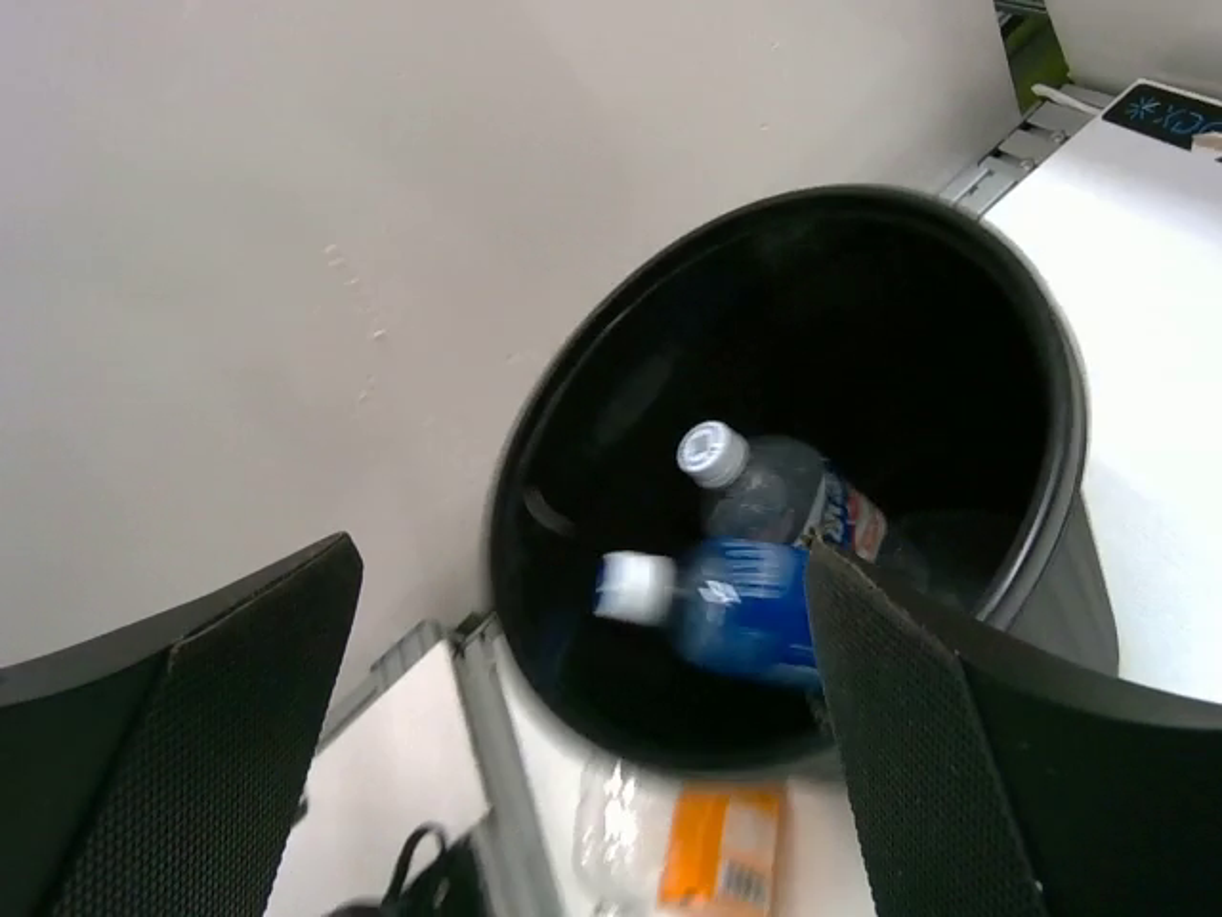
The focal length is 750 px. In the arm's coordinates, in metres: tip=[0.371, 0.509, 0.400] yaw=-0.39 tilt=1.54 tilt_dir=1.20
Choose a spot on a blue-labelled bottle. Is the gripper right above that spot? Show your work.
Blue-labelled bottle: at (747, 604)
Going straight down, the gripper lands at: (1030, 847)
Offset right in the image: about -0.044 m
Offset up in the image: about 0.068 m
Image right, in the arm's axes = (cos(yaw), sin(yaw)) = (cos(-0.39), sin(-0.39)) = (0.925, -0.380)
Image up, in the arm's axes = (-sin(yaw), cos(yaw)) = (0.380, 0.925)
Move = offset right * image right + offset up * image up = -0.044 * (0.925, -0.380) + 0.068 * (0.380, 0.925) = (-0.015, 0.080) m
Goal = tip + move = (0.371, 0.509) + (-0.015, 0.080) = (0.356, 0.589) m
Length of the move = sqrt((-0.015)^2 + 0.080^2) = 0.081 m
Lined up (within 0.02 m)? 0.081 >= 0.02, so no
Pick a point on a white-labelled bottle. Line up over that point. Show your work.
White-labelled bottle: at (772, 490)
Going straight down, the gripper lands at: (1030, 847)
Offset right in the image: about -0.037 m
Offset up in the image: about 0.140 m
Image right, in the arm's axes = (cos(yaw), sin(yaw)) = (cos(-0.39), sin(-0.39)) = (0.925, -0.380)
Image up, in the arm's axes = (-sin(yaw), cos(yaw)) = (0.380, 0.925)
Move = offset right * image right + offset up * image up = -0.037 * (0.925, -0.380) + 0.140 * (0.380, 0.925) = (0.019, 0.144) m
Goal = tip + move = (0.371, 0.509) + (0.019, 0.144) = (0.390, 0.653) m
Length of the move = sqrt(0.019^2 + 0.144^2) = 0.145 m
Lined up before moving (within 0.02 m)? 0.145 >= 0.02, so no
